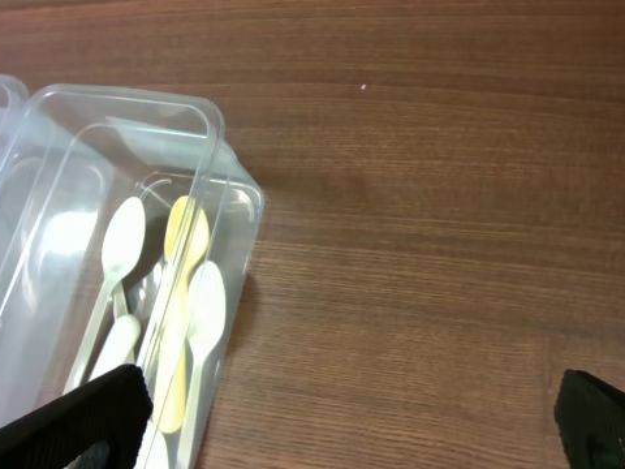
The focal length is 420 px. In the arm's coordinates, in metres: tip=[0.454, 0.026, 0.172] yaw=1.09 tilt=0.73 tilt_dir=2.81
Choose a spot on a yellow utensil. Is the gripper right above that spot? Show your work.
Yellow utensil: at (168, 403)
Where the gripper would land: (391, 371)
Error right in the picture ~ -0.144 m
Error up in the picture ~ -0.022 m
Picture right, in the arm's axes = (cos(yaw), sin(yaw)) = (cos(1.09), sin(1.09)) = (0.462, 0.887)
Picture up, in the arm's axes = (-sin(yaw), cos(yaw)) = (-0.887, 0.462)
Move = error right * picture right + error up * picture up = -0.144 * (0.462, 0.887) + (-0.022) * (-0.887, 0.462) = (-0.047, -0.138) m
Goal = tip + move = (0.454, 0.026) + (-0.047, -0.138) = (0.407, -0.112) m
Distance to move = sqrt((-0.047)**2 + (-0.138)**2) = 0.146 m
Lined up (within 0.02 m)? 0.146 >= 0.02, so no
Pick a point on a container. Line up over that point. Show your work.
Container: at (108, 145)
Where the gripper would land: (391, 371)
Error right in the picture ~ -0.195 m
Error up in the picture ~ 0.151 m
Picture right, in the arm's axes = (cos(yaw), sin(yaw)) = (cos(1.09), sin(1.09)) = (0.462, 0.887)
Picture up, in the arm's axes = (-sin(yaw), cos(yaw)) = (-0.887, 0.462)
Move = error right * picture right + error up * picture up = -0.195 * (0.462, 0.887) + 0.151 * (-0.887, 0.462) = (-0.224, -0.103) m
Goal = tip + move = (0.454, 0.026) + (-0.224, -0.103) = (0.230, -0.077) m
Distance to move = sqrt((-0.224)**2 + (-0.103)**2) = 0.247 m
Lined up before moving (within 0.02 m)? 0.247 >= 0.02, so no
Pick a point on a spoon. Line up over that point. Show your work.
Spoon: at (125, 229)
Where the gripper would land: (391, 371)
Error right in the picture ~ -0.187 m
Error up in the picture ~ 0.094 m
Picture right, in the arm's axes = (cos(yaw), sin(yaw)) = (cos(1.09), sin(1.09)) = (0.462, 0.887)
Picture up, in the arm's axes = (-sin(yaw), cos(yaw)) = (-0.887, 0.462)
Move = error right * picture right + error up * picture up = -0.187 * (0.462, 0.887) + 0.094 * (-0.887, 0.462) = (-0.170, -0.122) m
Goal = tip + move = (0.454, 0.026) + (-0.170, -0.122) = (0.284, -0.096) m
Distance to move = sqrt((-0.170)**2 + (-0.122)**2) = 0.209 m
Lined up before moving (within 0.02 m)? 0.209 >= 0.02, so no
